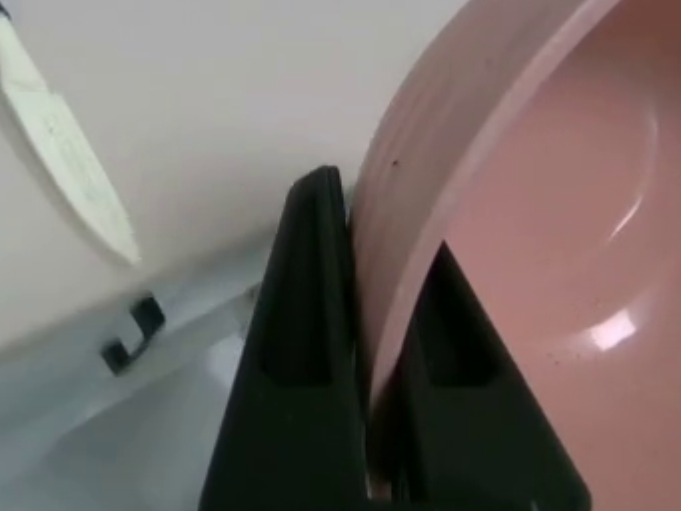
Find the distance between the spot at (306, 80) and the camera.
~43.4cm

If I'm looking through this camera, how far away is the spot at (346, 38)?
~48.7cm

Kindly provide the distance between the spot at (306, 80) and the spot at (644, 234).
~30.2cm

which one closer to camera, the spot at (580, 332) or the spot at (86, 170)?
the spot at (580, 332)

